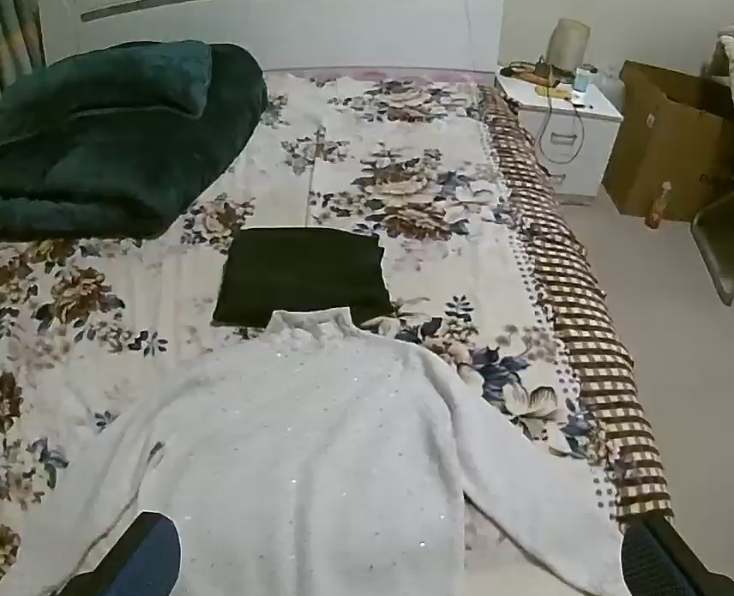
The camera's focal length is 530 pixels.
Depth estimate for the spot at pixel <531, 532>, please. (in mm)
651 millimetres
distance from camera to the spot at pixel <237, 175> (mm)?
1275 millimetres
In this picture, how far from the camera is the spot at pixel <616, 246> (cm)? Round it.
185 centimetres
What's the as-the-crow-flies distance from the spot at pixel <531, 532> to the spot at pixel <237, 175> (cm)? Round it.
105 centimetres
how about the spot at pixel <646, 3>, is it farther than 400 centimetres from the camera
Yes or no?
no
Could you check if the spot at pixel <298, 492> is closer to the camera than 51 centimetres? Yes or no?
no
